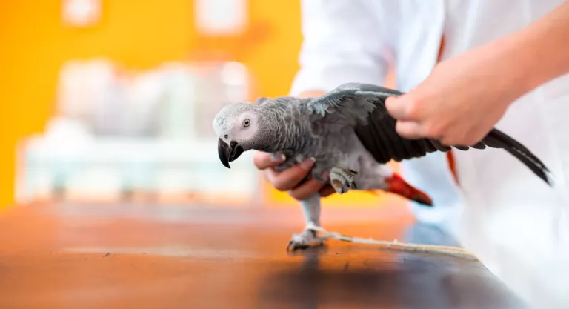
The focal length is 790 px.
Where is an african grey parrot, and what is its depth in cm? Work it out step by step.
Location: (340, 142)
Endpoints: (215, 130), (547, 169)
Apparent size = sqrt((547 - 215)^2 + (169 - 130)^2) = 334 px
Physical size: about 33.0 cm
Distance = focal length * physical size / apparent size = 790 * 33.0 / 334 = 78.1 cm
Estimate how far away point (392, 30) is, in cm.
102.1
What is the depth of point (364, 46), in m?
1.03
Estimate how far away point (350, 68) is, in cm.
99.4
